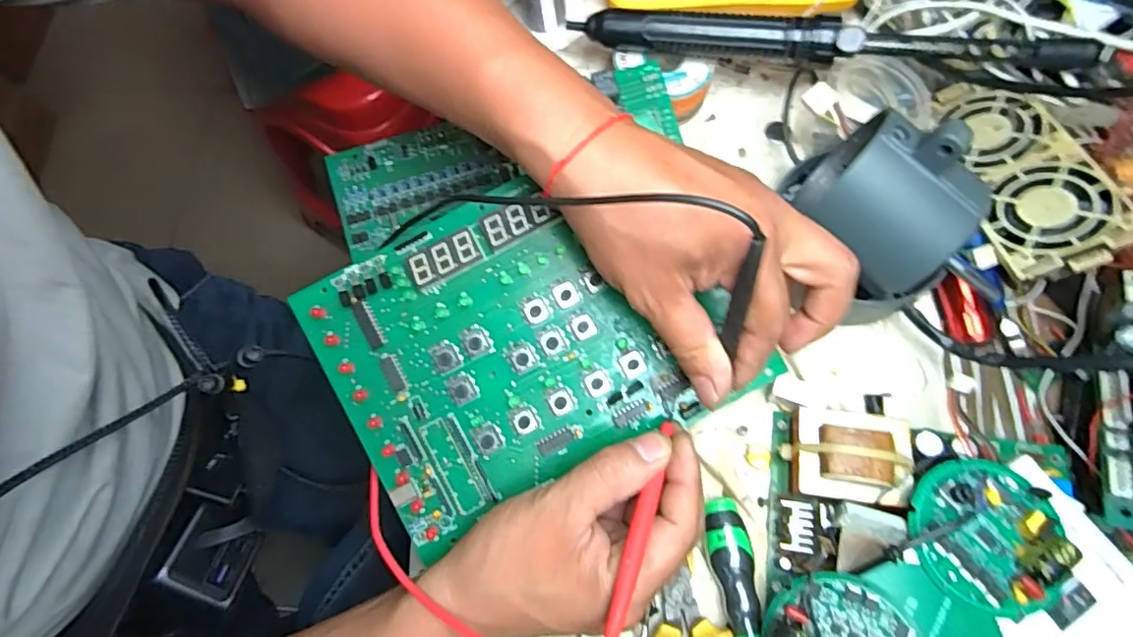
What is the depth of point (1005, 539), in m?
0.268
